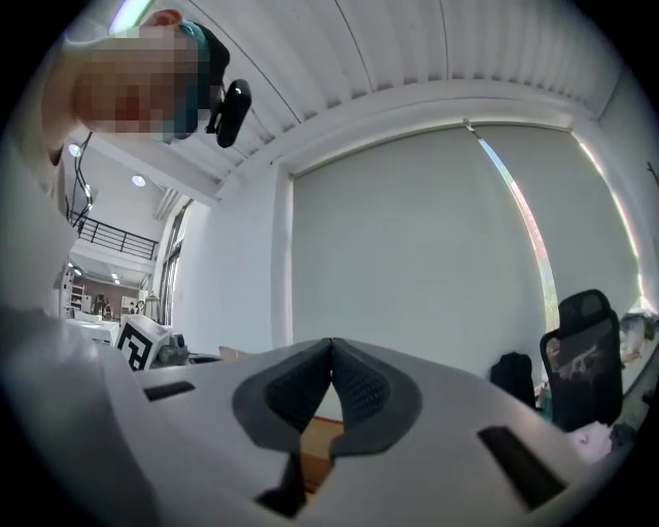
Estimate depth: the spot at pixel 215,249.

1.49 m

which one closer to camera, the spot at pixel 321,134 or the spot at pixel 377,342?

the spot at pixel 377,342

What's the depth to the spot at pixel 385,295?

0.91 m

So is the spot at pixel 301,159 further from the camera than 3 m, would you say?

no

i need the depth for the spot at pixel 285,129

1.26 m

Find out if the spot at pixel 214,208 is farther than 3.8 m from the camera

no

